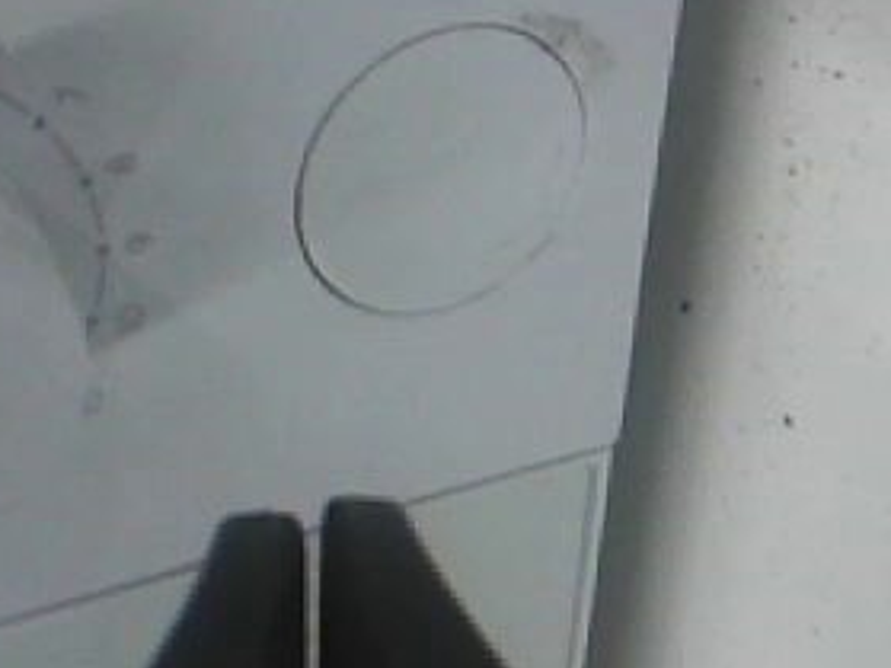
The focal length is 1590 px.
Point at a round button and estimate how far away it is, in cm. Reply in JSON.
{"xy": [439, 167], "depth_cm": 16.3}
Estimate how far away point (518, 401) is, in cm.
18.5
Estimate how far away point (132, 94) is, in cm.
14.7
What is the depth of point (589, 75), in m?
0.165
